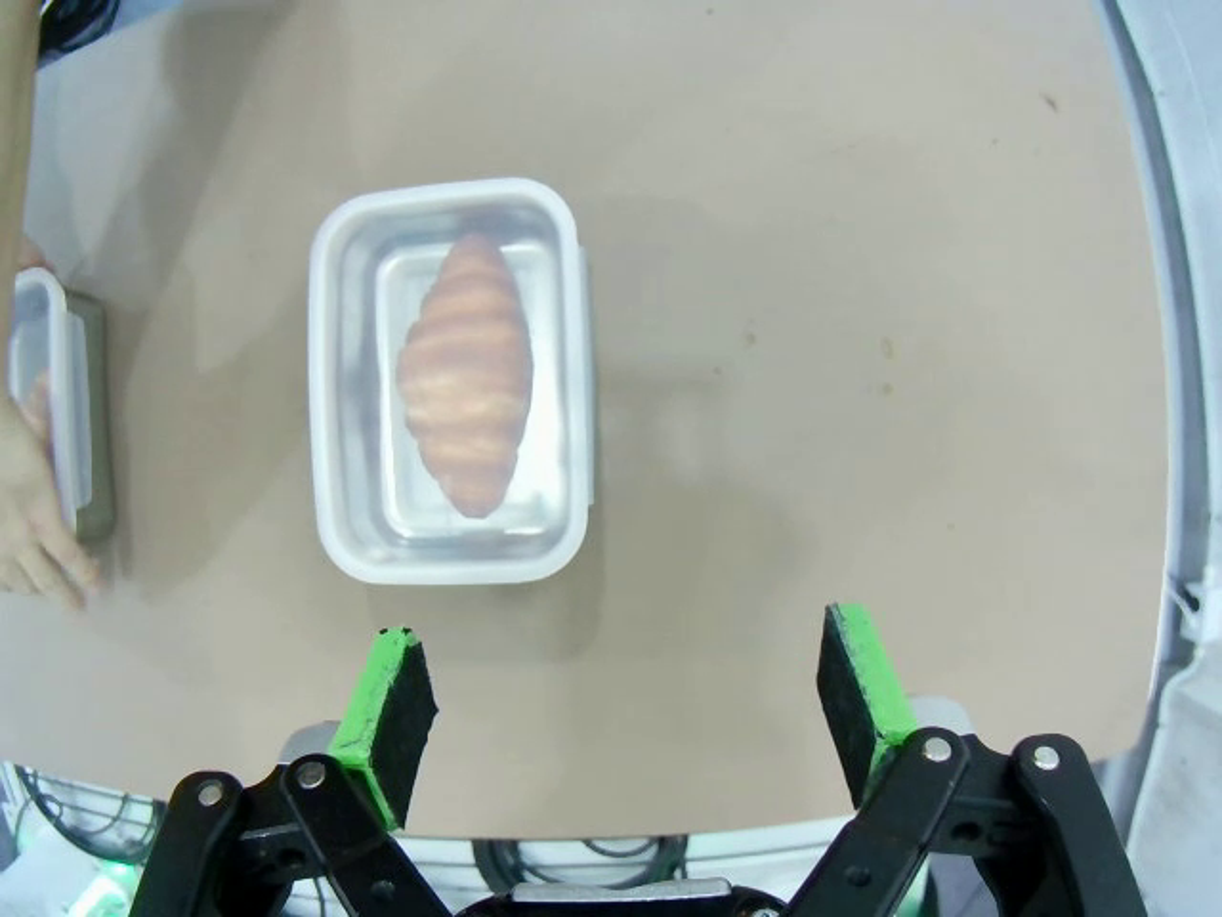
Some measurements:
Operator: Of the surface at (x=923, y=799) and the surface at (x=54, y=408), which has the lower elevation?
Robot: surface at (x=54, y=408)
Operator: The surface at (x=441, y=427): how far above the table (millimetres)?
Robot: 40
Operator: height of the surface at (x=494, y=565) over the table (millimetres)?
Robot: 26
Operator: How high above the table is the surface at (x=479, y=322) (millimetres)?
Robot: 39
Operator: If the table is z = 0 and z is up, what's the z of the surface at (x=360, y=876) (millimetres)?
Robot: 302
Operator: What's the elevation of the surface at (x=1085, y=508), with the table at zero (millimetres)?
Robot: 0
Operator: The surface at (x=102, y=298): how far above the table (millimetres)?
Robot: 0
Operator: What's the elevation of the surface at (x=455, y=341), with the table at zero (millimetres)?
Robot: 44
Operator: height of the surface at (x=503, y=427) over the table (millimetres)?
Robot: 34
